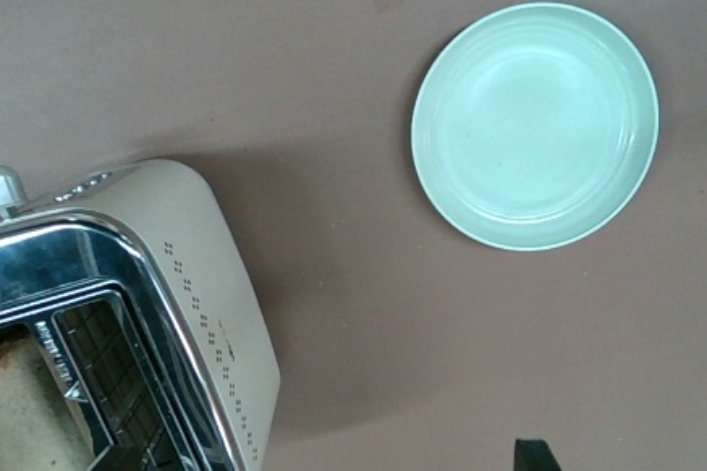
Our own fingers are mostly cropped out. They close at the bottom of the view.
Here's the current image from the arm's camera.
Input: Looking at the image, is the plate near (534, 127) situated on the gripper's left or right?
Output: right
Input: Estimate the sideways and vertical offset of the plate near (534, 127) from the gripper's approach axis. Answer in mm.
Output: right: 143 mm, up: 107 mm
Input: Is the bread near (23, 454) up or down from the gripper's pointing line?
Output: down
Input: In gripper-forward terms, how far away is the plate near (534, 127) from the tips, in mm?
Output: about 363 mm
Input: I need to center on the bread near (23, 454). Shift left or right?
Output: left
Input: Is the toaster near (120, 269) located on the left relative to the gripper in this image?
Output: yep
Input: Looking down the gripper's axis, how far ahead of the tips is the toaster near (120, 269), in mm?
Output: about 192 mm
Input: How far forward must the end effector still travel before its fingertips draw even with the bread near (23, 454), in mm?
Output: about 188 mm
